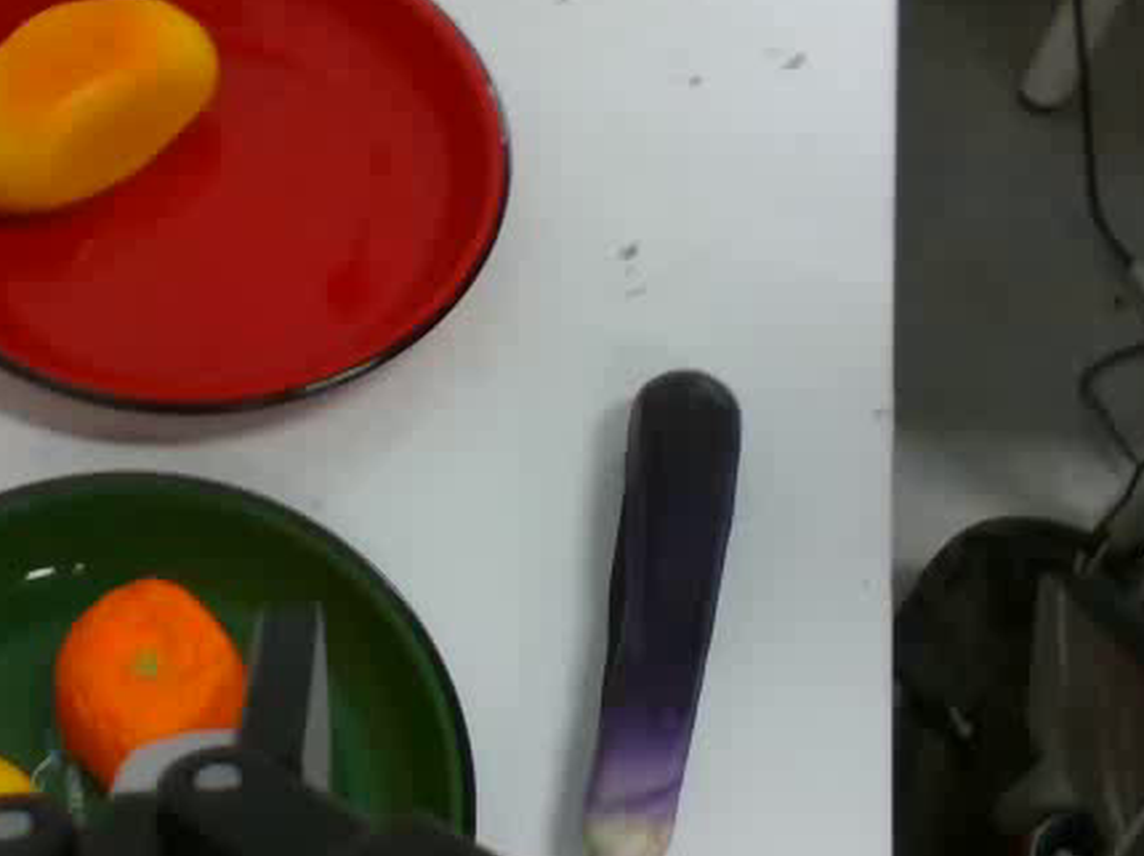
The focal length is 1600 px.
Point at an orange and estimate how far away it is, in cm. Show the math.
Pixel: (150, 671)
Endpoints: (57, 713), (225, 634)
Size in pixels = √((225 − 57)² + (713 − 634)²) = 186 px
Physical size ≈ 5.6 cm
Depth = focal length × physical size ÷ size in pixels = 1600 × 5.6 ÷ 186 = 48.2 cm
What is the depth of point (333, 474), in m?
0.58
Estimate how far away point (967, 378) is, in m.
1.41
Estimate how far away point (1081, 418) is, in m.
1.39
